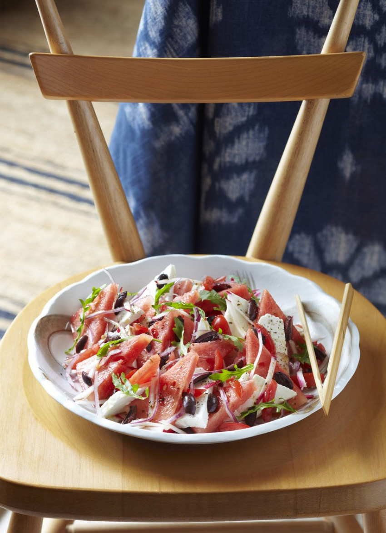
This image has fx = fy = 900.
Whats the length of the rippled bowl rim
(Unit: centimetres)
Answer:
32.4cm
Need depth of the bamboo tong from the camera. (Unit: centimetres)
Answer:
78.7cm
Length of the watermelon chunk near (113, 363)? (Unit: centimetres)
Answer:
7.4cm
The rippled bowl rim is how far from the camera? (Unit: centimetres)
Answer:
95.3cm
